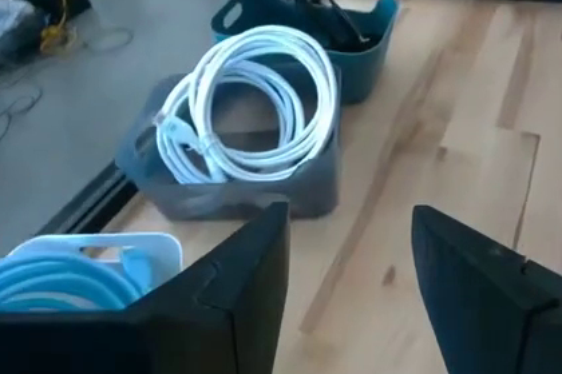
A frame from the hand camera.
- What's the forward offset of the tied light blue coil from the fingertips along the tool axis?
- around 14.6 cm
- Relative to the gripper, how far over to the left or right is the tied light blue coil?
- left by 18.9 cm
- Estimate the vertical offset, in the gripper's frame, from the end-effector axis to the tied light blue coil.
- down by 13.1 cm
